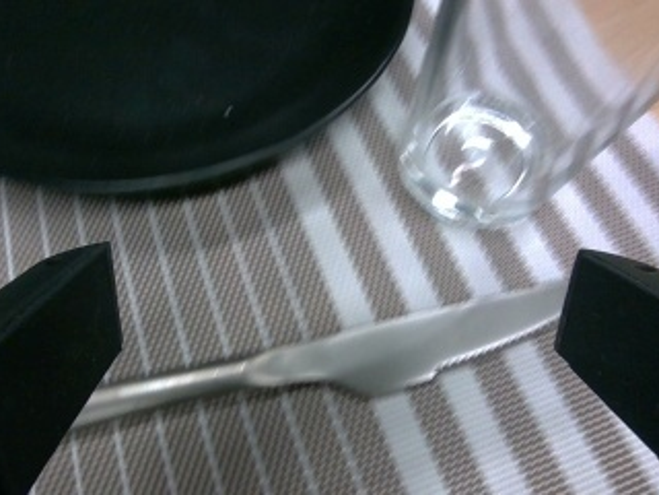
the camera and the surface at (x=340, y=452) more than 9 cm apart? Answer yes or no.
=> yes
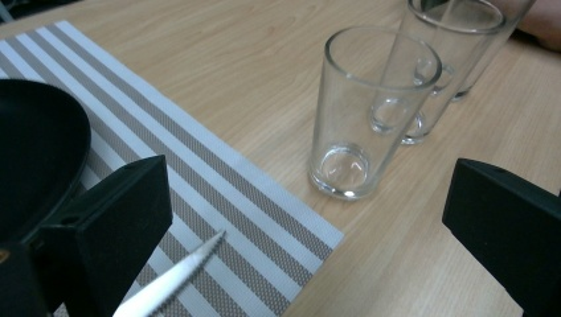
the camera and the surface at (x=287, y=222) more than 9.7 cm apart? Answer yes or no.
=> yes
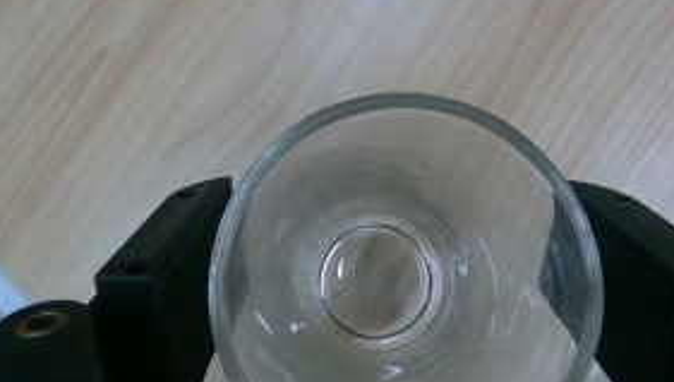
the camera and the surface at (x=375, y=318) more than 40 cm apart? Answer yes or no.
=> no
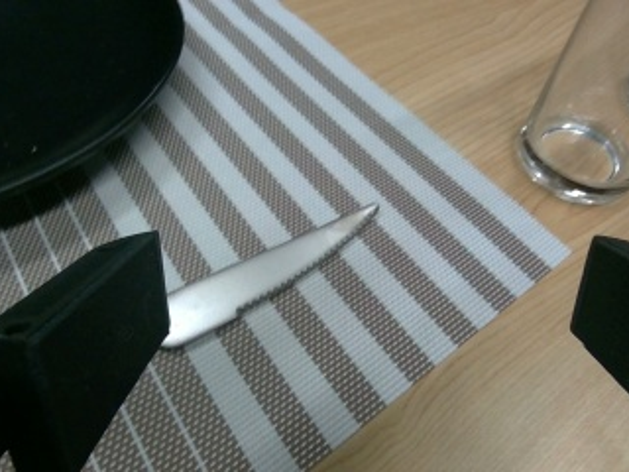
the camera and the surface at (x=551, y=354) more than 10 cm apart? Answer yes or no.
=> yes
